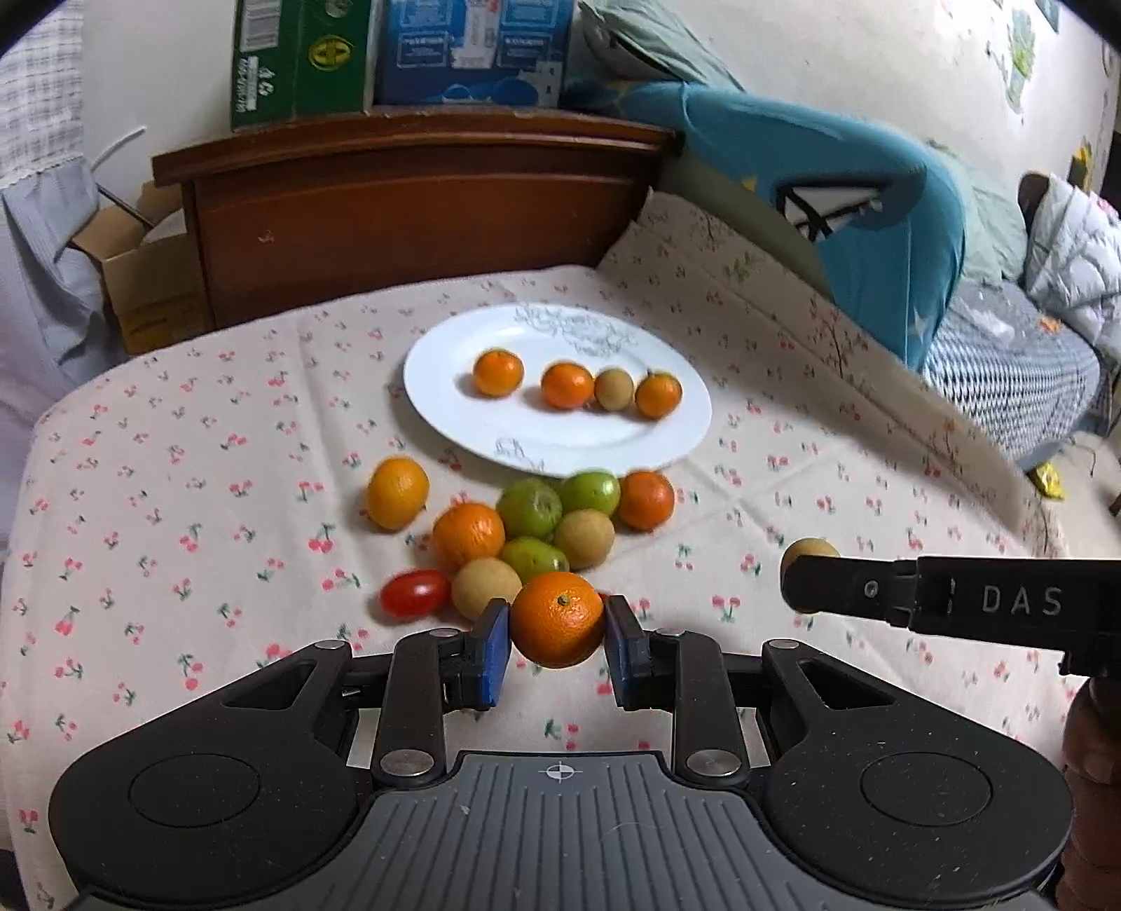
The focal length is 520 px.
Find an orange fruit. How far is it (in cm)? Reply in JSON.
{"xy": [558, 608], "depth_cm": 13.7}
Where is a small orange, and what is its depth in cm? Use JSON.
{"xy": [499, 371], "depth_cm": 31.7}
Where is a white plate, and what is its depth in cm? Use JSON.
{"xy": [516, 432], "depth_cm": 30.2}
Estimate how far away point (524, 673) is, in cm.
20.0
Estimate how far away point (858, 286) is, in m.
0.318
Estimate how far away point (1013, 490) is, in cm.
28.1
